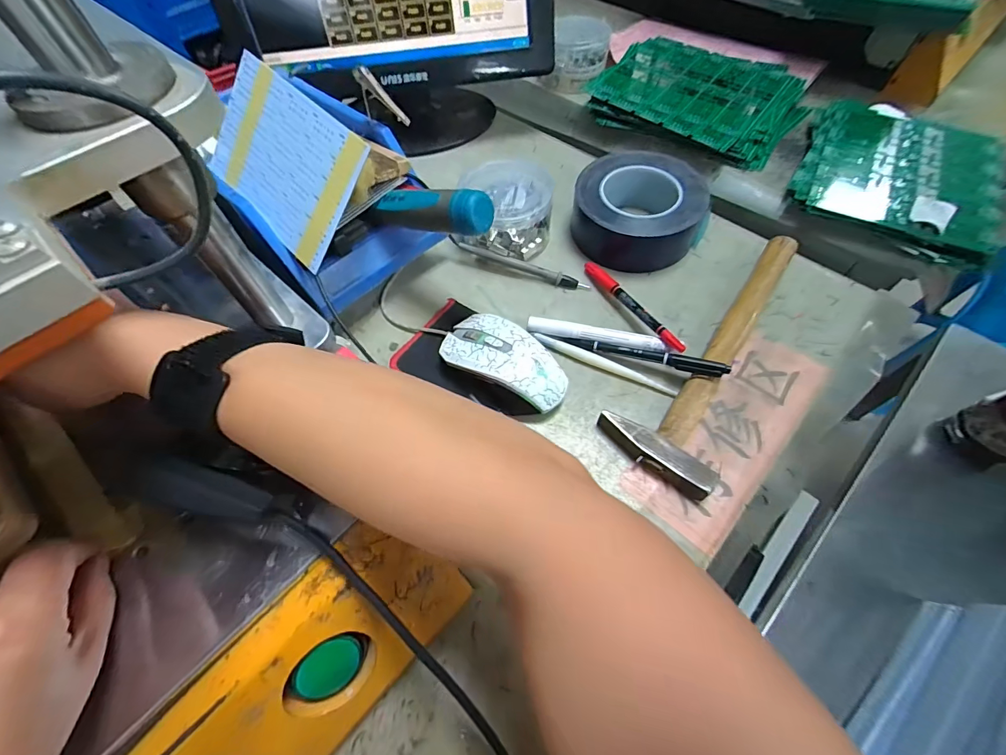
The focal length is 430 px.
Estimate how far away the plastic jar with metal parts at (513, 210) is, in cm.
46.6
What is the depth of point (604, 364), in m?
0.38
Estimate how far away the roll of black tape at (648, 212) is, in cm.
46.4
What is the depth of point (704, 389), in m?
0.38
